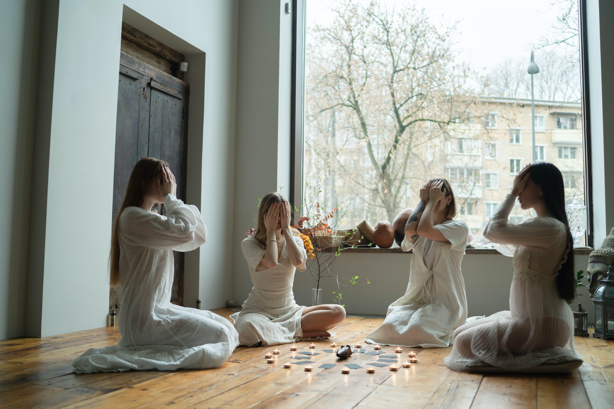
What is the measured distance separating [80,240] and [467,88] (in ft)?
12.3

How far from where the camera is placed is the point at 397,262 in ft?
14.3

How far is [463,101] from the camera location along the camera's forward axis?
15.5 feet

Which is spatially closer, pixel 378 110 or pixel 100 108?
pixel 100 108

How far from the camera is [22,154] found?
9.89ft

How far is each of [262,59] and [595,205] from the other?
11.5ft

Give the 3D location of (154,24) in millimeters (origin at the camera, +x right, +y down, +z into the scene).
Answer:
(-1298, -1530, 4008)

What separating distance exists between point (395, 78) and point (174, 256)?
2882 millimetres

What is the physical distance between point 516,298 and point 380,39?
11.8ft

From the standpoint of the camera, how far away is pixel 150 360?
2.24 metres

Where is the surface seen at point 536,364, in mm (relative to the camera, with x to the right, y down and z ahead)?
(1024, 714, 2104)

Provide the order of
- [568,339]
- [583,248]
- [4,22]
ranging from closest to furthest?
[568,339] → [4,22] → [583,248]

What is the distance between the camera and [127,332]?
235cm

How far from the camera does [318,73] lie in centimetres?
526

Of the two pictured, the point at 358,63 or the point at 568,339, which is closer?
the point at 568,339

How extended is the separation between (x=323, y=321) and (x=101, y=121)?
2.13 m

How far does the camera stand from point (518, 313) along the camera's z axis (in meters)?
2.19

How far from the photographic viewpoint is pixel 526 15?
461 centimetres

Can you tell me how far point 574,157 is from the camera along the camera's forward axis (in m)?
4.39

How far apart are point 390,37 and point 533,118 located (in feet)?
5.48

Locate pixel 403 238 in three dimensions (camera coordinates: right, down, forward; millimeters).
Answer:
(877, 310, 4266)

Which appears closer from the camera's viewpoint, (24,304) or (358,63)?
(24,304)

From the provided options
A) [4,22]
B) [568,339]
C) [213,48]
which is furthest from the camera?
[213,48]
